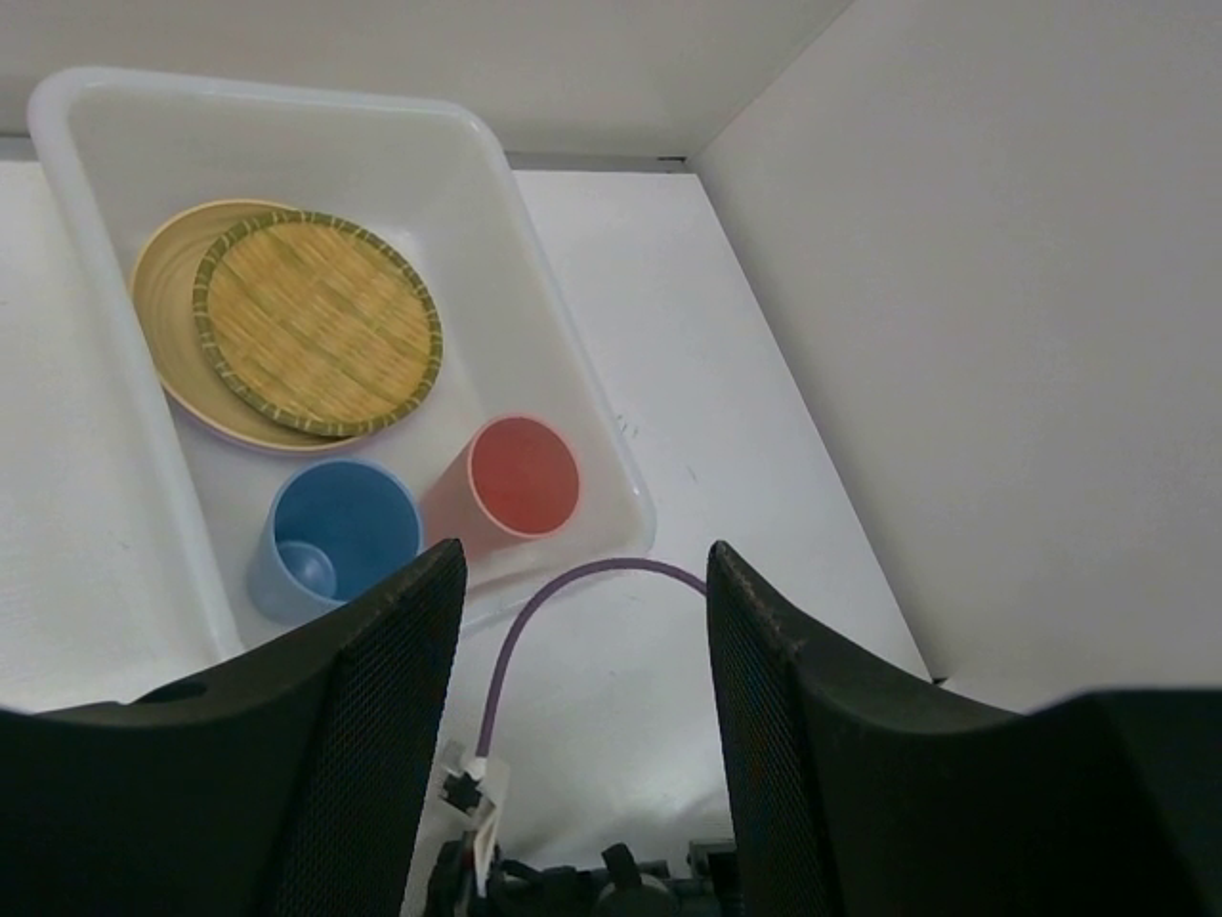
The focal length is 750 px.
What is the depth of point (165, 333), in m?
0.489
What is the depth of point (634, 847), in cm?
59.9
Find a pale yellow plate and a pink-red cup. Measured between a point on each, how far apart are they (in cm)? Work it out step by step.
Pale yellow plate: at (163, 276), depth ≈ 50.1 cm
Pink-red cup: at (510, 488), depth ≈ 53.4 cm
Offset across the image ≈ 27.2 cm
Depth offset = 53.4 - 50.1 = 3.3 cm
Total distance = √(offset across the image² + depth offset²) = √(27.2² + 3.3²) = 27.4 cm
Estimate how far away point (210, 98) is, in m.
0.474
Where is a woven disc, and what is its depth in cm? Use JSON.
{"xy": [316, 319], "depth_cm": 55.2}
